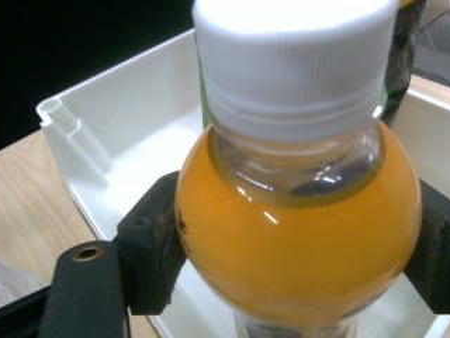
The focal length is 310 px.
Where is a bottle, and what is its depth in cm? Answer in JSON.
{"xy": [298, 189], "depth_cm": 6.2}
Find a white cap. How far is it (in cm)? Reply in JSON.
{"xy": [293, 52], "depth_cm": 4.6}
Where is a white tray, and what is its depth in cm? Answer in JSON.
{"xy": [132, 106], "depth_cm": 29.1}
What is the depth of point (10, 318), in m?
0.065
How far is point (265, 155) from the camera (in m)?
0.061
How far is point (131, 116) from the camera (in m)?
0.294
